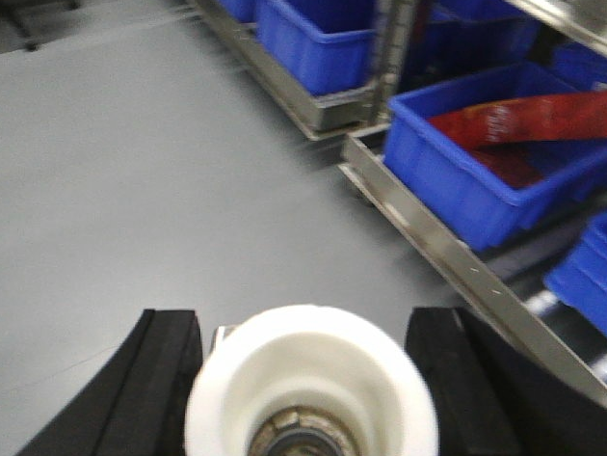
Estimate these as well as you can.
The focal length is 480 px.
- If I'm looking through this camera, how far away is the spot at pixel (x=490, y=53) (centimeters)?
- The depth is 157 cm.
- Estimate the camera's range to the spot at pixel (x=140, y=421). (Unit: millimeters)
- Close to 82 mm.
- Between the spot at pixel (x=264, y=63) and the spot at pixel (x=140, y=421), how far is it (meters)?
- About 1.47 m, straight-line.
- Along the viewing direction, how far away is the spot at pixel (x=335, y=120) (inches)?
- That's 52 in.
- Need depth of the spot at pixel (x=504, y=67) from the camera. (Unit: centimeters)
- 123 cm.
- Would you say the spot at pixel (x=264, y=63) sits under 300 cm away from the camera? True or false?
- True
